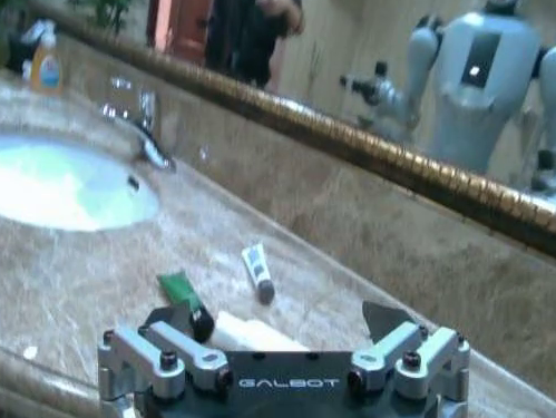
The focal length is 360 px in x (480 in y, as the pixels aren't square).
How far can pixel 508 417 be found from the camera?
42.3cm

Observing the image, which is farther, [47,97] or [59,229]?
[47,97]

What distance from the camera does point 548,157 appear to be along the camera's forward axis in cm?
113.1

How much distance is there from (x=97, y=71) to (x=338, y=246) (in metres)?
0.944

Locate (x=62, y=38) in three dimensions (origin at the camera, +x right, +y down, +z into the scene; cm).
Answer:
(-71.4, -42.4, 114.6)

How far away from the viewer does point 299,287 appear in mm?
539

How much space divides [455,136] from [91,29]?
1.195 meters

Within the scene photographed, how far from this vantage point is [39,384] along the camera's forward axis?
0.293 metres

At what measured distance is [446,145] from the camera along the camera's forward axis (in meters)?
1.204

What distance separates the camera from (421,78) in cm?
135.5

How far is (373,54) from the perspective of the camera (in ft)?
8.821

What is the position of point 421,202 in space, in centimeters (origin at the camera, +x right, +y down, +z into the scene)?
(21.5, -0.8, 55.5)

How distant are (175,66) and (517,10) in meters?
1.055

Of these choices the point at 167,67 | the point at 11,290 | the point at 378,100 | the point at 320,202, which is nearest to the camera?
the point at 11,290

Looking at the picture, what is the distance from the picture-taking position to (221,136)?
2.616 ft

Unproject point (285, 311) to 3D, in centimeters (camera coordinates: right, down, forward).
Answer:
(0.9, 9.9, 47.5)

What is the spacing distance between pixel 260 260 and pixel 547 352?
37.3 cm

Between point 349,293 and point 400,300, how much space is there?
3.22 inches

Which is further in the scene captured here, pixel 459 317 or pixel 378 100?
pixel 378 100

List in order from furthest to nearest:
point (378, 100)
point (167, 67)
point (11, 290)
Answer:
point (378, 100) > point (167, 67) > point (11, 290)

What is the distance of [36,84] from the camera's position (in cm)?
105.2

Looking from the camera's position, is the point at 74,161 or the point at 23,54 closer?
the point at 74,161

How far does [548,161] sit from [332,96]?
5.763 feet
